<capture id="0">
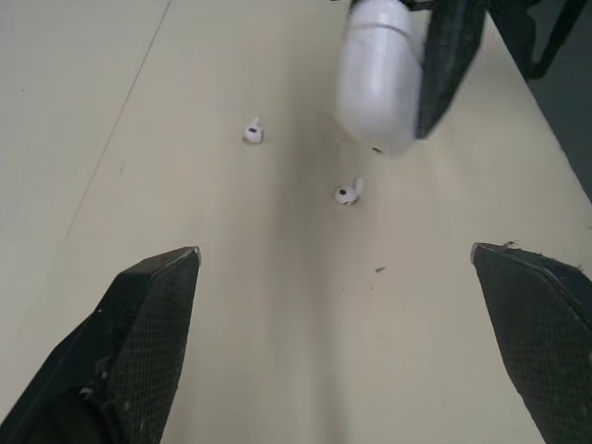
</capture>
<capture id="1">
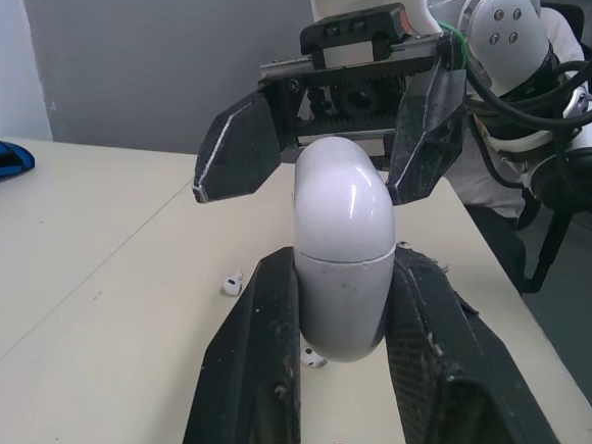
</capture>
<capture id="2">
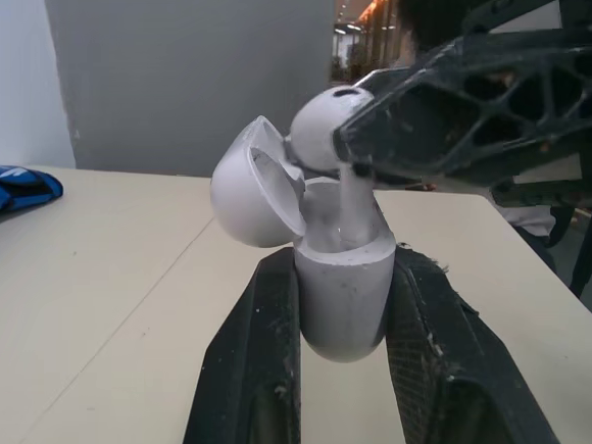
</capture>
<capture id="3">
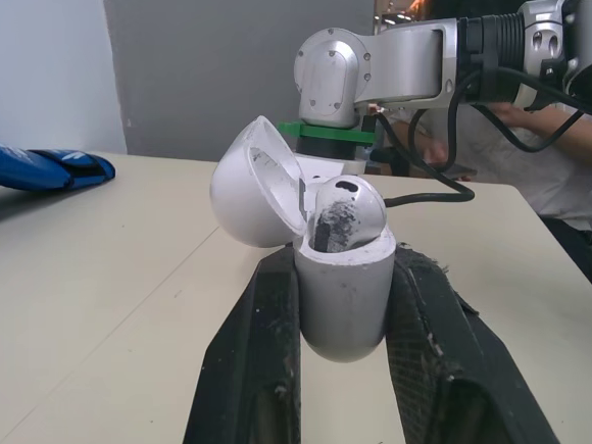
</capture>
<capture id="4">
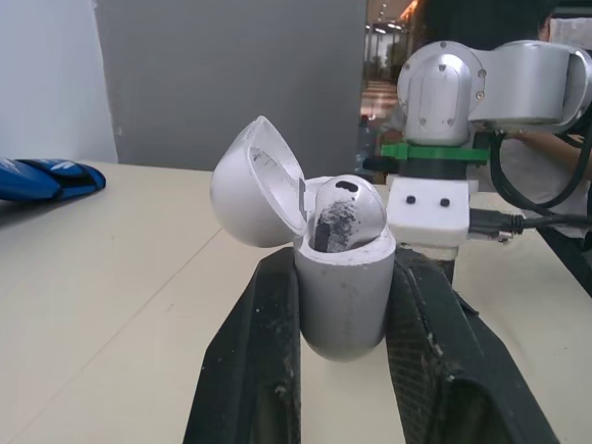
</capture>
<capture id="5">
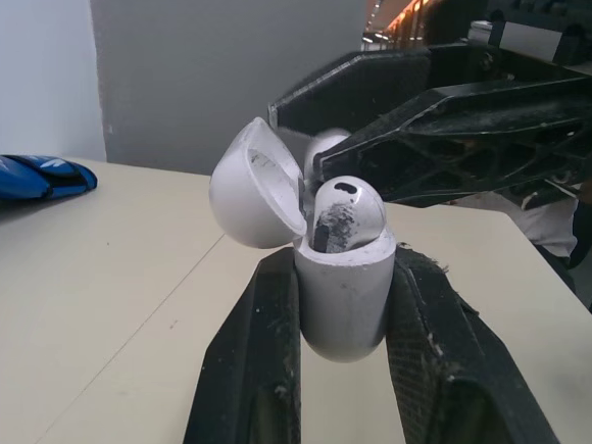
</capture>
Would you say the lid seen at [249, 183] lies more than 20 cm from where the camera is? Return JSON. {"answer": false}
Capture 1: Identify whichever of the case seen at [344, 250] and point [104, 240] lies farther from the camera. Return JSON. {"answer": "point [104, 240]"}
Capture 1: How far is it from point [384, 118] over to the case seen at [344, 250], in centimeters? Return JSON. {"answer_cm": 9.5}
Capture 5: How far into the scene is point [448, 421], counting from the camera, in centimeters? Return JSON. {"answer_cm": 5.9}
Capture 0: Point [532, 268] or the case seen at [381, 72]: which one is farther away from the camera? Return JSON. {"answer": "case seen at [381, 72]"}
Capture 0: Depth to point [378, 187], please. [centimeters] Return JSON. {"answer_cm": 27.7}
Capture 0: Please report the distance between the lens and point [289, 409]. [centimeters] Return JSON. {"answer_cm": 19.6}
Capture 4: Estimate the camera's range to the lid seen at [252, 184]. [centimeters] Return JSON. {"answer_cm": 7.5}
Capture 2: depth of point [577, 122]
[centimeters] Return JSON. {"answer_cm": 7.3}
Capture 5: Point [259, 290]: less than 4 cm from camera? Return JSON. {"answer": false}
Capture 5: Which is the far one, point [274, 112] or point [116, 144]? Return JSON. {"answer": "point [116, 144]"}
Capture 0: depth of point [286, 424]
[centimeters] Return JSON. {"answer_cm": 19.2}
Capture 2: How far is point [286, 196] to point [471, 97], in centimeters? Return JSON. {"answer_cm": 3.7}
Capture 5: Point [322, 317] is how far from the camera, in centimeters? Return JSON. {"answer_cm": 7.7}
